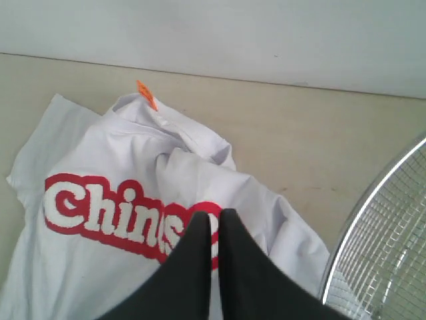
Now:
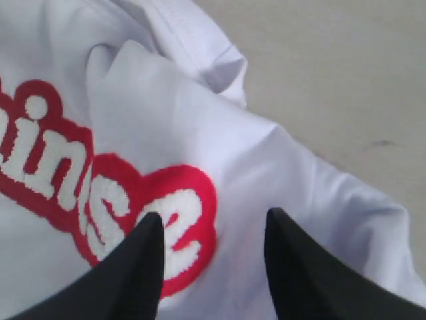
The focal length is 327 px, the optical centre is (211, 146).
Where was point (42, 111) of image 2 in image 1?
[133, 196]
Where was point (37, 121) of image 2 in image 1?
[131, 202]
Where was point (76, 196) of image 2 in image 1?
[156, 237]
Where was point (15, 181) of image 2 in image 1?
[122, 238]
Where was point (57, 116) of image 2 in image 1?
[141, 197]
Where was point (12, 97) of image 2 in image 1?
[116, 192]
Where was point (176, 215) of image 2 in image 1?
hidden
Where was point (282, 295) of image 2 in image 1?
on the gripper
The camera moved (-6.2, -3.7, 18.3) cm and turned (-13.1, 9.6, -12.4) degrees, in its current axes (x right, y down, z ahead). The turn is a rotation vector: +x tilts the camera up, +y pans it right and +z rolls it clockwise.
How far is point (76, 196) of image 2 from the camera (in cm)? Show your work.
In image 1: (156, 237)
Lens distortion: small
Corrected for the turn = (156, 237) rotated by (13.1, -9.6, 12.4) degrees = (90, 143)
Parallax in y = 143 - 196 = -53 px
Pixels from centre = 143 - 146 = -3 px
Depth = (focal length * move down - pixels from centre * move ahead) / parallax = (327 * (-3.7) - (-3) * 18.3) / (-53) = (-1209.9 - (-54.9)) / (-53) = -1155 / (-53) = 21.8 cm
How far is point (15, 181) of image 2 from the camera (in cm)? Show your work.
In image 1: (122, 238)
Lens distortion: small
Corrected for the turn = (122, 238) rotated by (13.1, -9.6, 12.4) degrees = (53, 137)
Parallax in y = 137 - 181 = -44 px
Pixels from centre = 137 - 146 = -9 px
Depth = (focal length * move down - pixels from centre * move ahead) / parallax = (327 * (-3.7) - (-9) * 18.3) / (-44) = (-1209.9 - (-164.7)) / (-44) = -1045.2 / (-44) = 23.8 cm
